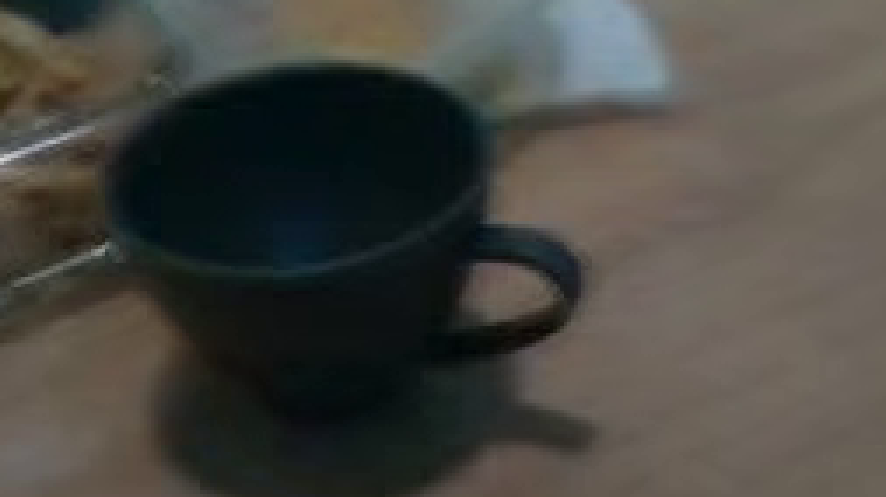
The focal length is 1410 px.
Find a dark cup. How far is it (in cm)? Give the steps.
Position in the image: (299, 211)
Edges: (189, 341), (483, 132)
Apparent size = √((483 − 189)² + (341 − 132)²) = 361 px
True size ≈ 9.2 cm
Depth = focal length × true size / apparent size = 1410 × 9.2 / 361 = 35.9 cm
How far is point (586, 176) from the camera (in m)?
0.463
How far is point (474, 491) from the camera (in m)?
0.358
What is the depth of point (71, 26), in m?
0.483
